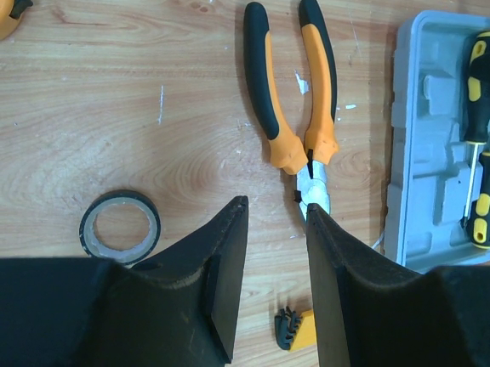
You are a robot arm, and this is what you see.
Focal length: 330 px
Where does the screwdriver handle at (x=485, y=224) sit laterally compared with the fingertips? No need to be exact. Right: 0.18m
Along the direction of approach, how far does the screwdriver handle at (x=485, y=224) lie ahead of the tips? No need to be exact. 0.06m
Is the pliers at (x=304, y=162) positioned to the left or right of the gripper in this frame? Right
